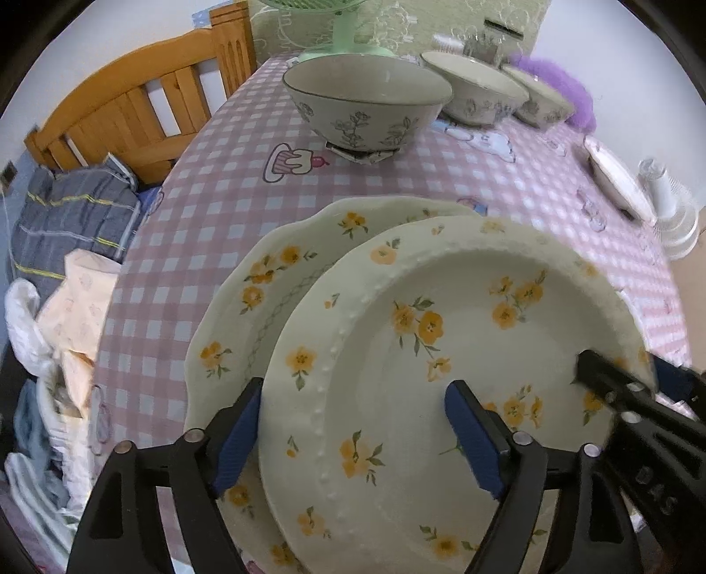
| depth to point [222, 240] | 6 inches |
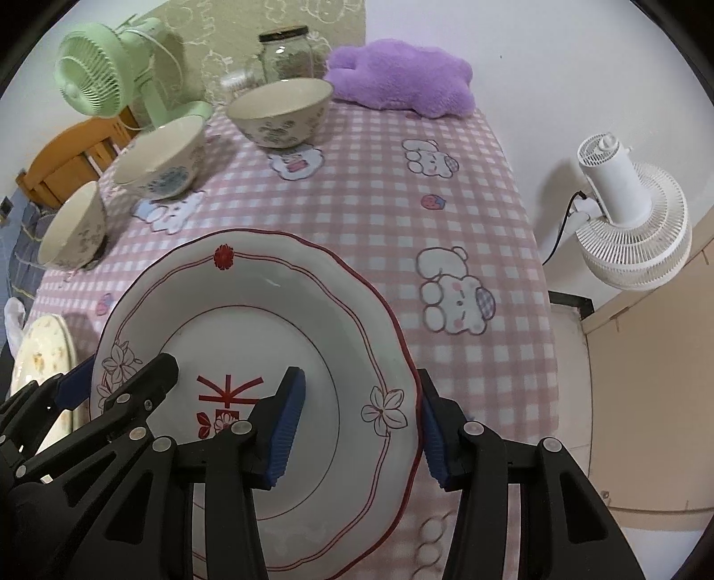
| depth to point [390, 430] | 4 inches |
